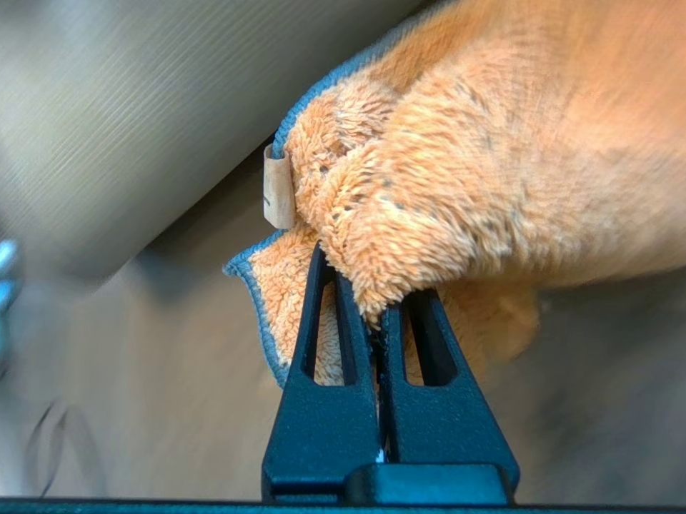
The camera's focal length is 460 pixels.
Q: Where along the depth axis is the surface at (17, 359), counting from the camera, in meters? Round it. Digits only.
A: 1.07
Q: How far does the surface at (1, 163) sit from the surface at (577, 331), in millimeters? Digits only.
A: 333
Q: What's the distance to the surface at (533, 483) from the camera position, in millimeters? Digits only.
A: 213
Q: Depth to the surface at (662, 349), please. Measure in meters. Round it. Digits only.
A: 0.17
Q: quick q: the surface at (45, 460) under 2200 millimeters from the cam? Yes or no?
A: Yes.
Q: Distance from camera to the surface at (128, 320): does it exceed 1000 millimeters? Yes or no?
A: No.
